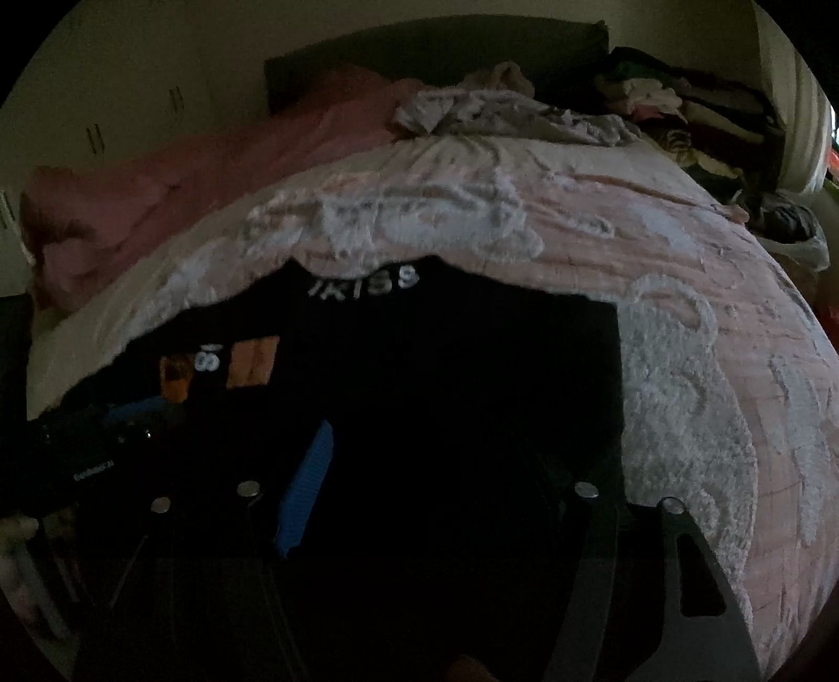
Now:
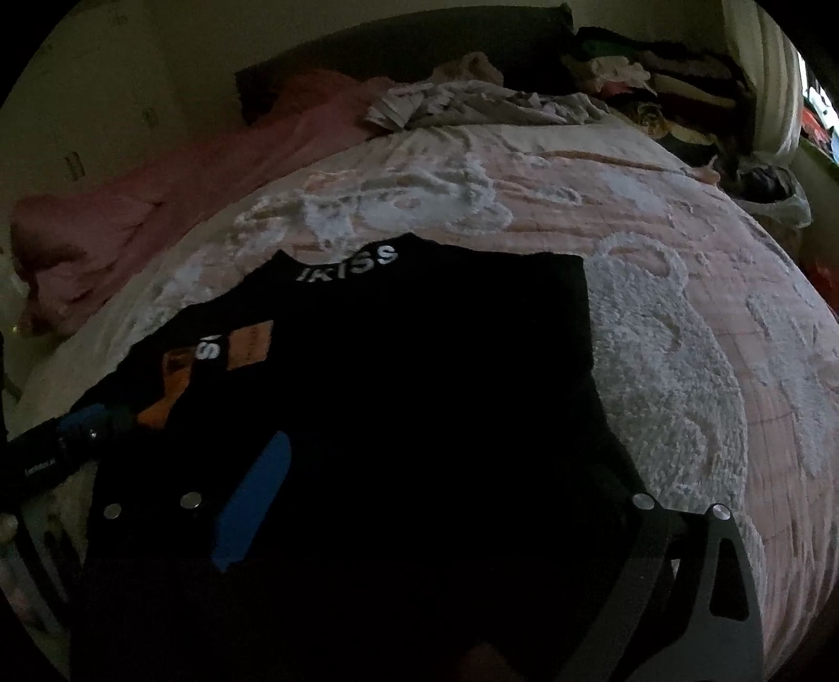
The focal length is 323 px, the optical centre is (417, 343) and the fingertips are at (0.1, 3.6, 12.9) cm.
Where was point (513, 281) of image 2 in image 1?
[543, 324]
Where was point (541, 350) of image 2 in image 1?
[569, 408]
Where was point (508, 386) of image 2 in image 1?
[532, 446]
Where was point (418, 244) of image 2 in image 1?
[442, 268]
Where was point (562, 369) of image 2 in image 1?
[589, 431]
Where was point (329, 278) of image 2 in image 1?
[343, 297]
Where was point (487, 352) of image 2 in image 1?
[512, 405]
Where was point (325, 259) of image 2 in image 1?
[340, 272]
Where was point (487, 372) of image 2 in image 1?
[511, 428]
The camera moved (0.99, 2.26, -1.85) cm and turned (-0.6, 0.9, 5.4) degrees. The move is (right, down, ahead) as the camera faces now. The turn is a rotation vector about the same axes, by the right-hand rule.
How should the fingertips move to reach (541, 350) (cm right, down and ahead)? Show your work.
Same point in image 1: (569, 408)
Lens distortion: too large to triangulate
Depth ≈ 18.0 cm
Right of the camera ≈ 7.3 cm
Down from the camera ≈ 0.4 cm
From the fingertips = (right, down, depth) - fingertips = (7.3, 0.4, 18.0) - (0.1, 3.6, 12.9) = (7.2, -3.2, 5.1) cm
Between the fingers? no
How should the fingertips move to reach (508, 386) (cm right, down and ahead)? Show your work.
Same point in image 1: (532, 446)
Lens distortion: too large to triangulate
Depth ≈ 16.9 cm
Right of the camera = (x - centre x) × depth / focal length = (508 - 417) × 16.9 / 323 = 4.8 cm
Down from the camera = (y - centre y) × depth / focal length = (386 - 343) × 16.9 / 323 = 2.2 cm
From the fingertips = (right, down, depth) - fingertips = (4.8, 2.2, 16.9) - (0.1, 3.6, 12.9) = (4.7, -1.4, 4.0) cm
Between the fingers? no
